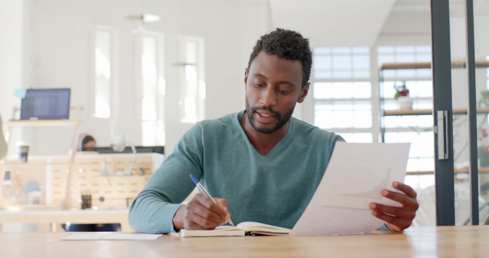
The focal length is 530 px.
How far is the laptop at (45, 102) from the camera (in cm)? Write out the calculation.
Edge pixels: (20, 104), (69, 103)
True size ~ 31.2 cm
Size in the image = sqrt((69 - 20)**2 + (104 - 103)**2) = 49 px
Depth = focal length * true size / size in the image = 530 * 31.2 / 49 = 337.5 cm
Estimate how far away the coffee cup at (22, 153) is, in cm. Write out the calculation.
Edge pixels: (22, 141), (25, 162)
True size ~ 13.8 cm
Size in the image = sqrt((25 - 22)**2 + (162 - 141)**2) = 21 px
Depth = focal length * true size / size in the image = 530 * 13.8 / 21 = 348.3 cm
